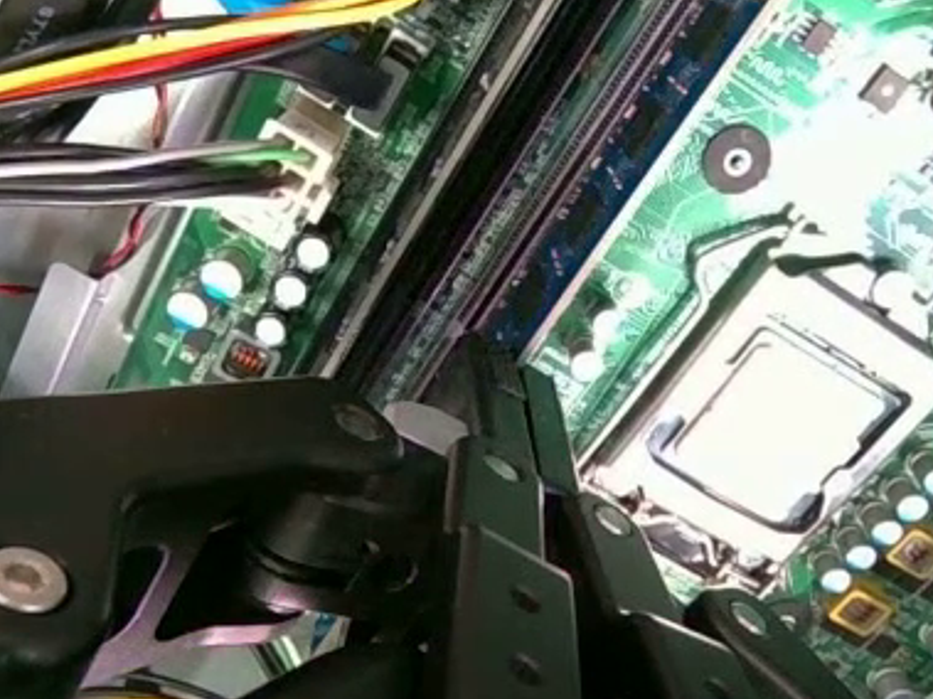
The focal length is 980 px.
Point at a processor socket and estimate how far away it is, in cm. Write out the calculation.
Position in the image: (793, 390)
Edge pixels: (687, 522), (866, 302)
Span in the image = √((866 - 687)² + (522 - 302)²) = 284 px
Real span ≈ 5.6 cm
Distance = focal length × real span / span in the image = 980 × 5.6 / 284 = 19.3 cm
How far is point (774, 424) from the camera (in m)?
0.19
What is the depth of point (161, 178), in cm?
13.9
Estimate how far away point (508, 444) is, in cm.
13.3
